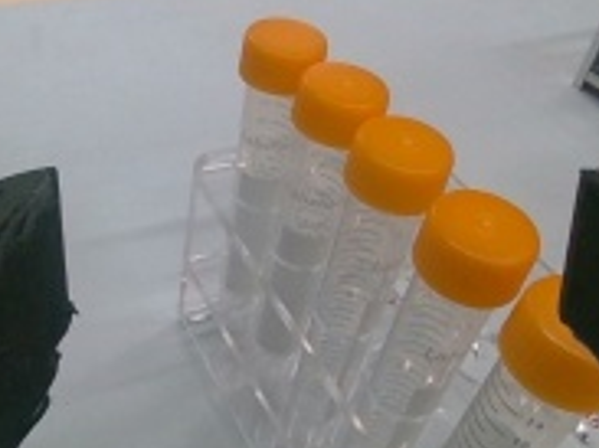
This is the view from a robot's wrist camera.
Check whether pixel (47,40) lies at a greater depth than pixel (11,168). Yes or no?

yes

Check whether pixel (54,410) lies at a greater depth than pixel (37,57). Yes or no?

no

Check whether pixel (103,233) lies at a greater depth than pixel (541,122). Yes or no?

no

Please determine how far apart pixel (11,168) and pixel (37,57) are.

around 3.6 inches

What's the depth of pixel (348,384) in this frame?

around 6.7 inches

